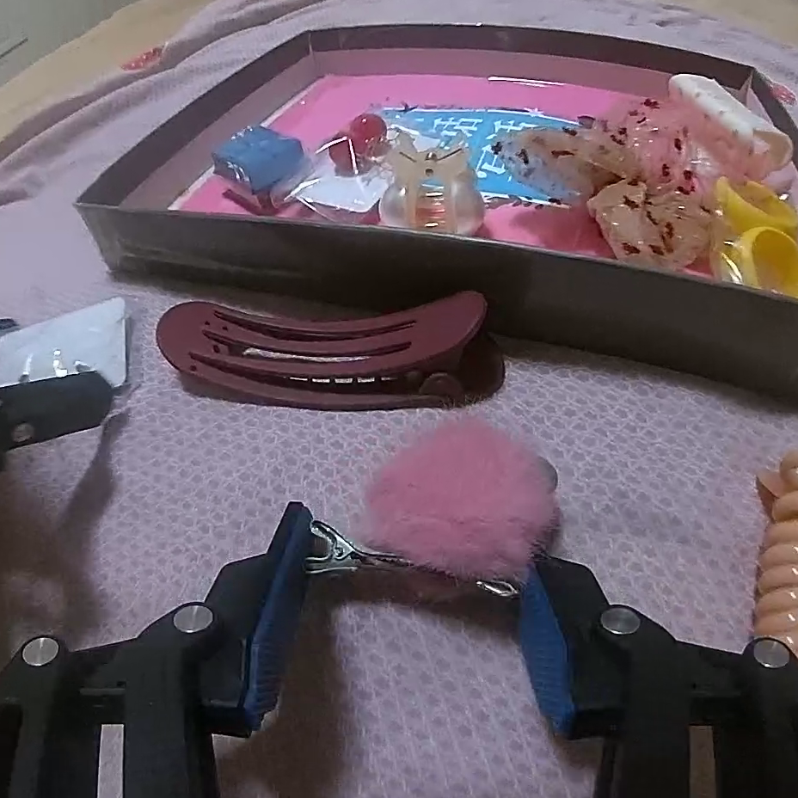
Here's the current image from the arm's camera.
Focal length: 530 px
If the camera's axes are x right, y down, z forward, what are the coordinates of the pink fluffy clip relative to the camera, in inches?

(0.5, 0.9, 4.1)

